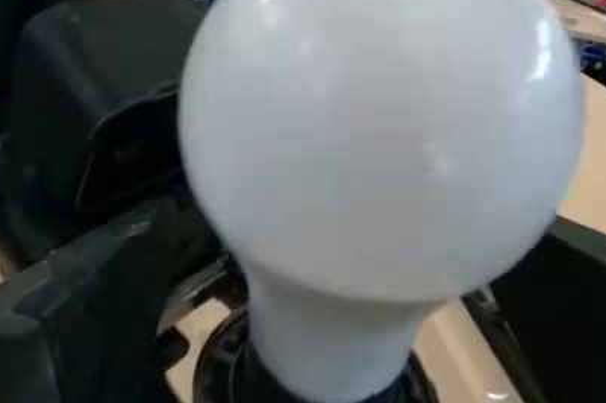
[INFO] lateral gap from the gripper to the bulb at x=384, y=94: right 2 millimeters
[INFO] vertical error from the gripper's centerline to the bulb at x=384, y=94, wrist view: up 40 millimeters
